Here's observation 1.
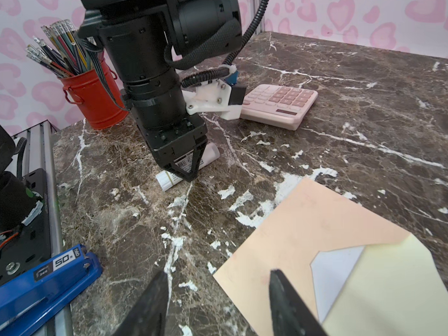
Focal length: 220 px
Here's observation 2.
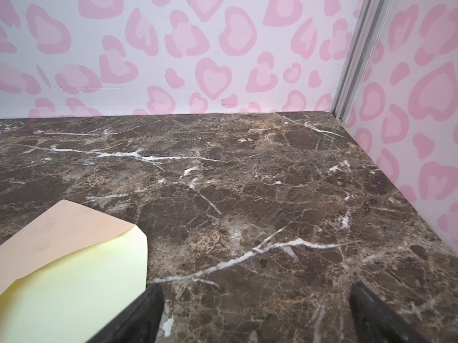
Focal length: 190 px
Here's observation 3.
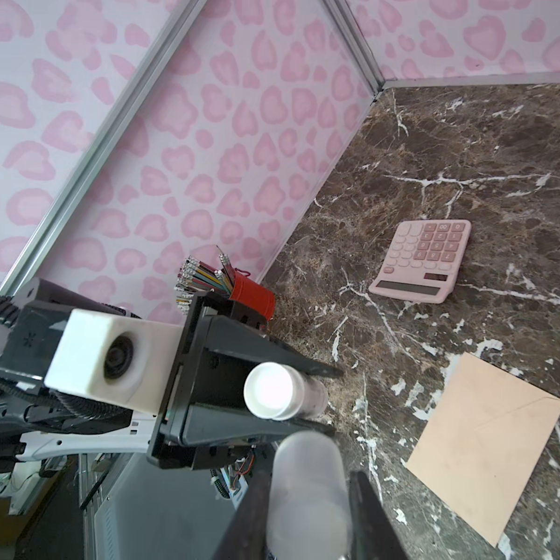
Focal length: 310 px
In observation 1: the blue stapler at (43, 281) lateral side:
Left.
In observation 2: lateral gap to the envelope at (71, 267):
166 millimeters left.
